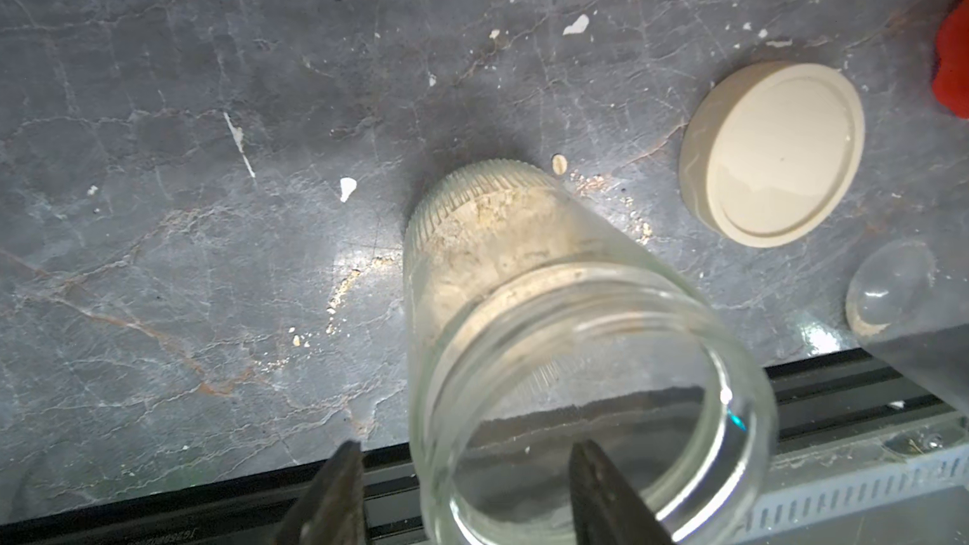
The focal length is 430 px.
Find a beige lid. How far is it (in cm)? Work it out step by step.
Position in the image: (772, 145)
Opposite edges: (696, 111), (848, 187)
Apparent size = sqrt((848 - 696)^2 + (187 - 111)^2) = 170 px
Actual size: about 8.2 cm
Depth = focal length * actual size / apparent size = 430 * 8.2 / 170 = 20.7 cm
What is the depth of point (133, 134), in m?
0.165
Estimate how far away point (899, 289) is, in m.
0.252
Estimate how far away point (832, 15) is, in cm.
19.5
